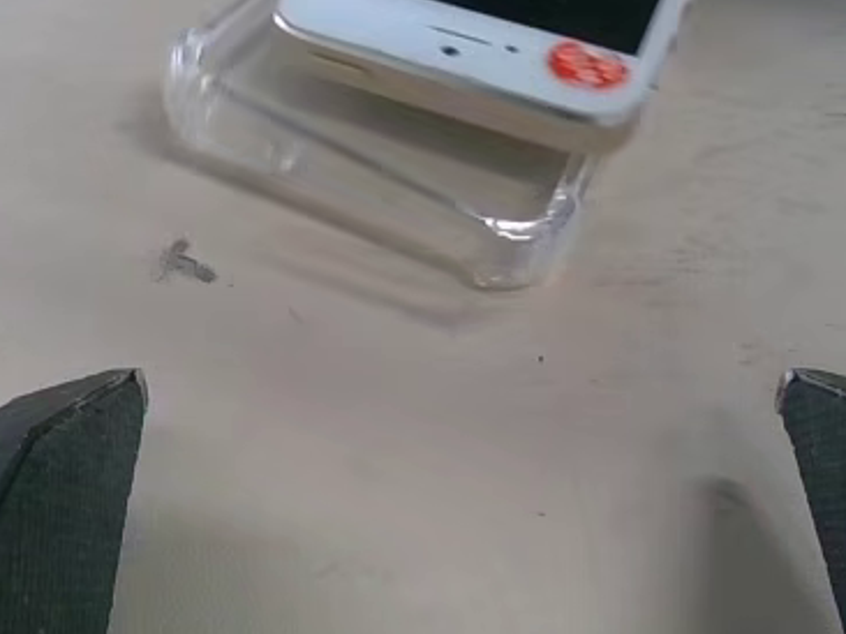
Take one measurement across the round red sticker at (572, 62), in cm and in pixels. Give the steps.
Physical size: about 1.0 cm
Opposite edges: (549, 51), (615, 84)
Size in pixels = sqrt((615 - 549)^2 + (84 - 51)^2) = 74 px
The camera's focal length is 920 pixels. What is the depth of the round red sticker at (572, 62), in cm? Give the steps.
Depth = focal length * physical size / size in pixels = 920 * 1.0 / 74 = 12.4 cm
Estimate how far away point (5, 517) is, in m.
0.068
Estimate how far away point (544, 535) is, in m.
0.098
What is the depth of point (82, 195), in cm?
12.0
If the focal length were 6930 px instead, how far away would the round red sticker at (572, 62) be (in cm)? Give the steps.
Depth = focal length * physical size / size in pixels = 6930 * 1.0 / 74 = 93.6 cm
